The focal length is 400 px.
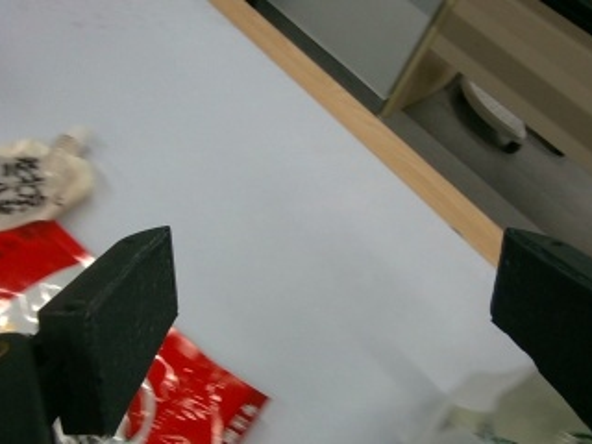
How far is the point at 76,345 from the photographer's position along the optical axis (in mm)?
63

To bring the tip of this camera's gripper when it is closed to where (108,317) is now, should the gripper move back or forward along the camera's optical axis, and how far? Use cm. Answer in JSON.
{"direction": "back", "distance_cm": 4.5}

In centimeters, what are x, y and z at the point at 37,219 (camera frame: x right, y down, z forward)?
(-17.1, -0.2, 26.5)

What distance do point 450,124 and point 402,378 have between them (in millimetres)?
1638

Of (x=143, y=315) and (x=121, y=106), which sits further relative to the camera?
(x=121, y=106)

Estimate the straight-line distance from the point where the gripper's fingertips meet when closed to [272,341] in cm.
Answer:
19.4

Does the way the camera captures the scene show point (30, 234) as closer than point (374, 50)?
Yes

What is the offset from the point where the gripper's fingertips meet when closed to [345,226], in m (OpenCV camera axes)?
(0.036, -0.004, 0.263)

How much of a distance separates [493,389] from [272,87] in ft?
1.220

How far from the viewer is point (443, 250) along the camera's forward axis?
39.6cm

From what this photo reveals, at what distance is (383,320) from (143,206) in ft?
0.707

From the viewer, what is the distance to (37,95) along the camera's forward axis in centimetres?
35.5

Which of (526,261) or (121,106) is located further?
(121,106)

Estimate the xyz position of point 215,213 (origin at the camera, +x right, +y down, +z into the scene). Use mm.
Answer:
(-68, -7, 338)

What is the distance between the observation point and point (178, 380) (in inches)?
9.76

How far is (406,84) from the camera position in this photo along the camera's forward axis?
1504 mm

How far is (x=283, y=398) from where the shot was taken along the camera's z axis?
10.51 inches

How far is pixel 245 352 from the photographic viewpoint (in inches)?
10.92

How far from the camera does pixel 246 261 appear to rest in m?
0.320

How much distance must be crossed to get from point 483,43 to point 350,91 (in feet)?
1.743

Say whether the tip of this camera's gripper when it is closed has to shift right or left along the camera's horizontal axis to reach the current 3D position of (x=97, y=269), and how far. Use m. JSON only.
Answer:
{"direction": "left", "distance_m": 0.047}

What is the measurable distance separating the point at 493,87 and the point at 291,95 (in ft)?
3.545

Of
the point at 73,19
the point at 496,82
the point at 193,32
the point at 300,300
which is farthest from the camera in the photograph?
the point at 496,82

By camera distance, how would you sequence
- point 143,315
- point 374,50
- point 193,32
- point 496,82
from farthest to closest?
point 374,50, point 496,82, point 193,32, point 143,315

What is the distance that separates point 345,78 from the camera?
5.320ft

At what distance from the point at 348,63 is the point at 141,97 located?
1.351m

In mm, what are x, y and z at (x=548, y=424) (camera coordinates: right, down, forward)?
(148, 118, 231)
